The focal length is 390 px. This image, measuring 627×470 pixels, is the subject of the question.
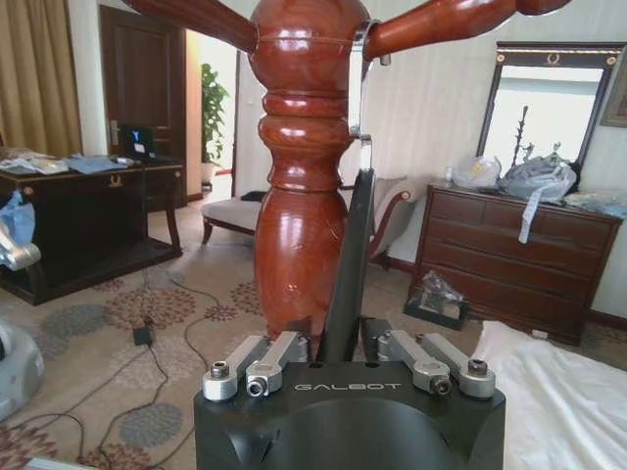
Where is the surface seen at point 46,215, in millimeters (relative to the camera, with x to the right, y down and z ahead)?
(-1822, -163, 2591)

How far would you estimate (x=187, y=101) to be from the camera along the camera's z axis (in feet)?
14.704

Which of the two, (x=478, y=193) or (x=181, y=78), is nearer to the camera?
(x=478, y=193)

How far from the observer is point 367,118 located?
3316mm

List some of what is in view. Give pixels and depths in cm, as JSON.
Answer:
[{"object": "angled peg", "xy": [441, 22], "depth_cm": 21.9}]

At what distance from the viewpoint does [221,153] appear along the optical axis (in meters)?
5.746

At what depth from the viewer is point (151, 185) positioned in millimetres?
2891

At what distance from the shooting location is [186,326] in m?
2.331

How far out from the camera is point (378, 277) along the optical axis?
331.9 centimetres

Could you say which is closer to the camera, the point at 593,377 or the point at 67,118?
the point at 593,377

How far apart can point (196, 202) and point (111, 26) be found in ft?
7.012

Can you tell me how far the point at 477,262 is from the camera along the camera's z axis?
2.751m

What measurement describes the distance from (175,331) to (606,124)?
10.177 feet

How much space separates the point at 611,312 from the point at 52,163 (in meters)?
3.969

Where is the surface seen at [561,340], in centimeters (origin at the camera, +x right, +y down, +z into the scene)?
(167.2, 68.1, 259.6)

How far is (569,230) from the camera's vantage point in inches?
95.71

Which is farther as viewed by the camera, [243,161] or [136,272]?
[243,161]

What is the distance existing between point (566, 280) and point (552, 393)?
1741 mm
